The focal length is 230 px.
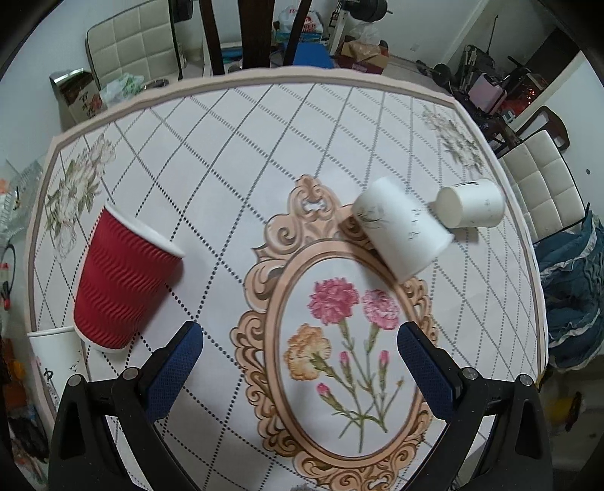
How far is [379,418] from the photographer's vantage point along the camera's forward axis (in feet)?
0.636

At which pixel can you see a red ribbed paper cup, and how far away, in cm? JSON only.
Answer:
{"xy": [121, 280], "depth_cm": 13.0}

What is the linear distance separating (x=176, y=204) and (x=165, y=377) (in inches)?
7.74

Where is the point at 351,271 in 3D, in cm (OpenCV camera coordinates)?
(5.1, 1.5, 23.0)

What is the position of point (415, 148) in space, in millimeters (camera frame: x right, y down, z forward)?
(176, -164, 297)

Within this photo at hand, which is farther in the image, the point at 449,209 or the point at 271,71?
the point at 271,71

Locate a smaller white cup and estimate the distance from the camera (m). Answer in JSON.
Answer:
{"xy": [470, 208], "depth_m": 0.221}

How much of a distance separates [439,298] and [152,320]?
0.313 meters

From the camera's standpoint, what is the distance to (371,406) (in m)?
0.196

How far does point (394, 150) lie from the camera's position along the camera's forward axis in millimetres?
286

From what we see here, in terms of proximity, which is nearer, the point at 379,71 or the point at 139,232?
the point at 139,232

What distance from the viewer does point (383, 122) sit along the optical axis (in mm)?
300

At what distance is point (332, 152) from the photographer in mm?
265

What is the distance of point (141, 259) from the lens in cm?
13.6

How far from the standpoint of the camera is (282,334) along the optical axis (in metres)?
0.204

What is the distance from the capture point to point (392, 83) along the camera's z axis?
341 millimetres

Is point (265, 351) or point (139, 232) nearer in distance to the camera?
point (139, 232)

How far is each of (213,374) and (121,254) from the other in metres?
0.132

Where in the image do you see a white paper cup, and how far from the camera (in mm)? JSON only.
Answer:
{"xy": [404, 230], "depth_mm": 186}

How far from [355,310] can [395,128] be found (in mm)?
281
